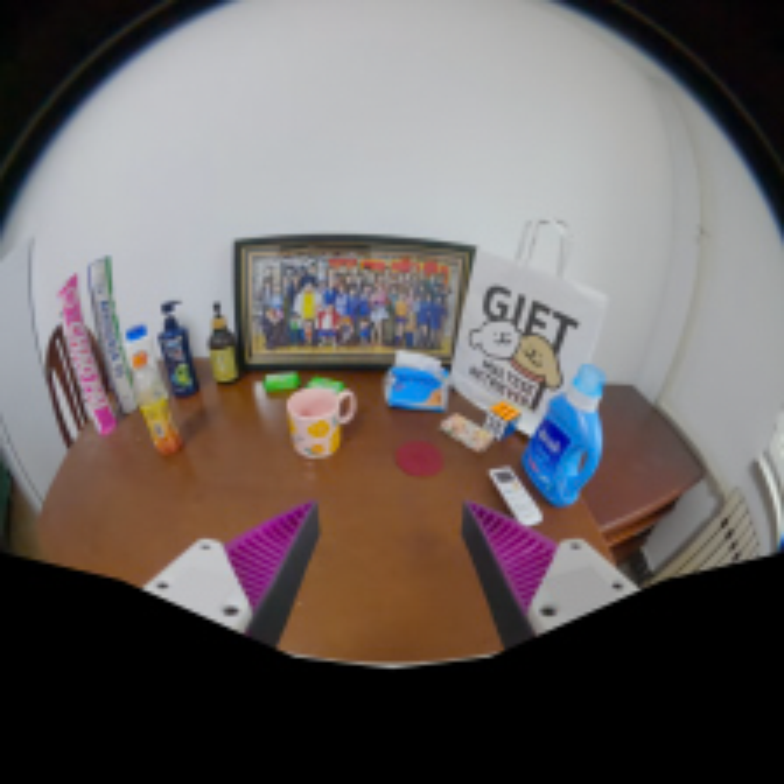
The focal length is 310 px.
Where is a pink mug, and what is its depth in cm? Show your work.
Pixel: (313, 407)
Edges: (322, 390), (322, 456)
Span in pixels = 456 - 390 = 66 px
True span ≈ 12.4 cm
Distance = focal length * true span / span in pixels = 310 * 12.4 / 66 = 58.2 cm
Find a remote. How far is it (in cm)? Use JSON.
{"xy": [519, 498], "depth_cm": 47.0}
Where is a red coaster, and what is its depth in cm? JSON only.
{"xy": [418, 460], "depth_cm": 55.7}
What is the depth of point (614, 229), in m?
0.738
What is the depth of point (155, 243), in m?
0.586
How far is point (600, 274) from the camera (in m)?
0.830
